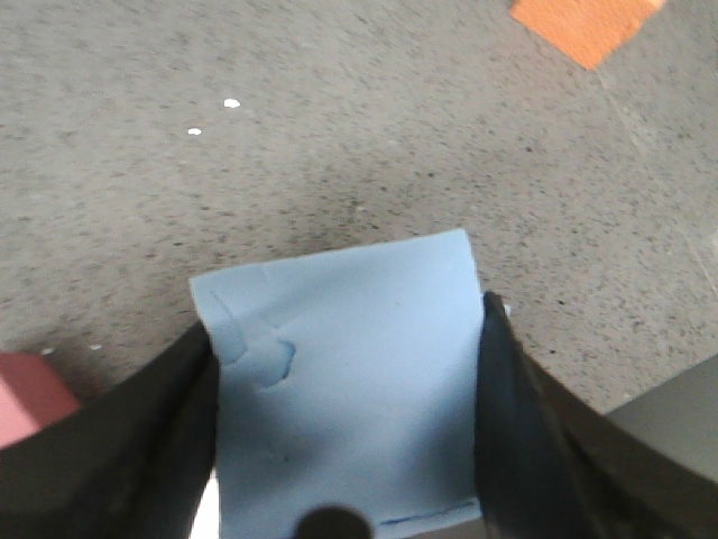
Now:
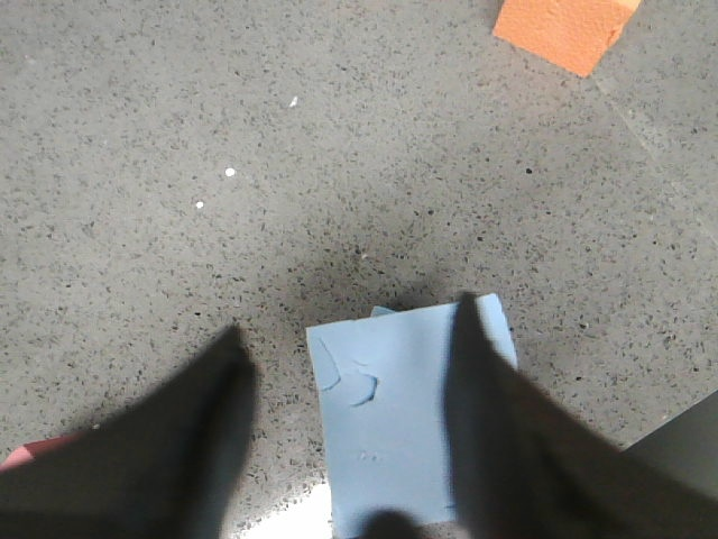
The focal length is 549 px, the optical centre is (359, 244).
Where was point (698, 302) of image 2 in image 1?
[667, 293]
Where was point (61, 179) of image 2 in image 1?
[42, 80]
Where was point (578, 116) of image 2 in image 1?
[579, 105]
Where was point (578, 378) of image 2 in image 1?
[552, 352]
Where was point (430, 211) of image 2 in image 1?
[430, 174]
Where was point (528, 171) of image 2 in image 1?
[528, 149]
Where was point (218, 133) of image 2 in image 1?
[223, 60]
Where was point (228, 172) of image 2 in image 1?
[228, 102]
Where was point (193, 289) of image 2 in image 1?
[176, 217]
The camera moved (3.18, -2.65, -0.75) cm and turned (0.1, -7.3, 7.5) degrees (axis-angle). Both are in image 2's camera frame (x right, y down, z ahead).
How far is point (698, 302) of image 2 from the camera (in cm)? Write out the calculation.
In image 1: (667, 293)
Lens distortion: small
With the camera's turn undone = (667, 293) rotated by (-0.1, 7.3, -7.5) degrees = (771, 249)
Parallax in x = 771 - 698 = 73 px
Pixels from centre = 771 - 359 = 412 px
Depth = (focal length * move right - pixels from centre * move ahead) / parallax = (549 * 3.18 - 412 * (-0.75)) / 73 = (1745.82 - (-309)) / 73 = 2054.82 / 73 = 28.1 cm
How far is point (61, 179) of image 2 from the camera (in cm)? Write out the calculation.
In image 1: (42, 80)
Lens distortion: small
With the camera's turn undone = (42, 80) rotated by (-0.1, 7.3, -7.5) degrees = (112, 127)
Parallax in y = 127 - 179 = -52 px
Pixels from centre = 127 - 244 = -117 px
Depth = (focal length * move down - pixels from centre * move ahead) / parallax = (549 * (-2.65) - (-117) * (-0.75)) / (-52) = (-1454.85 - 87.75) / (-52) = -1542.6 / (-52) = 29.7 cm
